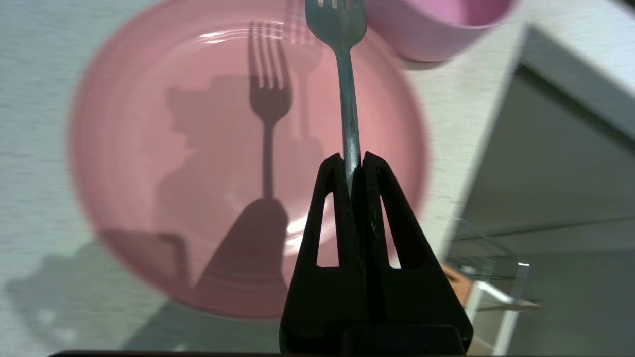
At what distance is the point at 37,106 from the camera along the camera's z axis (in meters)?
0.193

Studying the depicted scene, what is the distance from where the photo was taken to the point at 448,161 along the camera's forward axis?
244mm

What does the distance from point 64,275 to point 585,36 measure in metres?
0.452

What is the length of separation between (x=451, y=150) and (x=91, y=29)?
25.6 cm

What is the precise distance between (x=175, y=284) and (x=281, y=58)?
6.00 inches

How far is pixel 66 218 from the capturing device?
17.8 centimetres

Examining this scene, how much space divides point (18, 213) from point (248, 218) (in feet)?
0.383

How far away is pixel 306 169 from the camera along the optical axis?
0.210 metres

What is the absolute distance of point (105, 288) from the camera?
17.3 centimetres

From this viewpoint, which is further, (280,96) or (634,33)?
(634,33)

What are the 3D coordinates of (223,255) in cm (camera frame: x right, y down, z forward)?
(-5.2, 4.2, 18.4)

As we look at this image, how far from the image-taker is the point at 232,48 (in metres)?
0.220

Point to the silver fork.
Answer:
(343, 69)

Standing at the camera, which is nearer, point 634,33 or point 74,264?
point 74,264

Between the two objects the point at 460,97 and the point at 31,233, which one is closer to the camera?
the point at 31,233

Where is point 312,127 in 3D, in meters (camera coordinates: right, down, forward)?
(-0.004, -0.033, 0.218)

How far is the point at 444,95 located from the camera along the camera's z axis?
26.1 centimetres

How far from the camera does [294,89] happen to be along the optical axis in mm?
222
